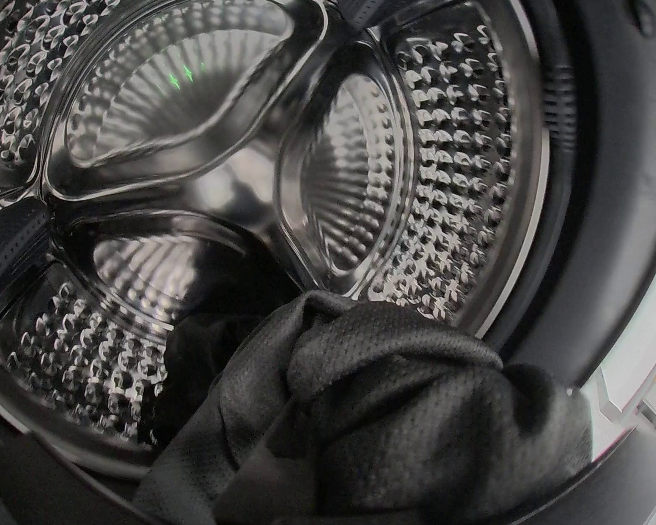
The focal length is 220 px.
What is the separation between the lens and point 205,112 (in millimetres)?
175

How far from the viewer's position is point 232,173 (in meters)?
0.205

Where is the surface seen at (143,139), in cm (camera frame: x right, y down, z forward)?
(-19.0, -12.6, 16.4)

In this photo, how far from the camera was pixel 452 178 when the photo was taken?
25.9 cm

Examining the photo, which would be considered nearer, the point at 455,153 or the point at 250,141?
the point at 250,141

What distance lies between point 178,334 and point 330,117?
11.84 inches

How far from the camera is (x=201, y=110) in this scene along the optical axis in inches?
6.81

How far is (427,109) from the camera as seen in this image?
0.243m

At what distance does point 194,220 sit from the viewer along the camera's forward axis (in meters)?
0.219

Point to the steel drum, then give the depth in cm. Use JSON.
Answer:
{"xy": [260, 146], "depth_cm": 20.3}

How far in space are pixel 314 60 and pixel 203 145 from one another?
0.160 m

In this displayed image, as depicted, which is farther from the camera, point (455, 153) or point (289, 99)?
point (455, 153)

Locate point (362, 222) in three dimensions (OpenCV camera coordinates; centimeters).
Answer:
(5.6, -6.5, 34.9)

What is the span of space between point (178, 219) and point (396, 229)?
315 mm

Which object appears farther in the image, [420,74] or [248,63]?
[420,74]

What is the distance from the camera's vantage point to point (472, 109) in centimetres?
19.0

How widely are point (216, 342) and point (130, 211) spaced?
17.4cm

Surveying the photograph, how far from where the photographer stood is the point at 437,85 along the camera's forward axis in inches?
8.04
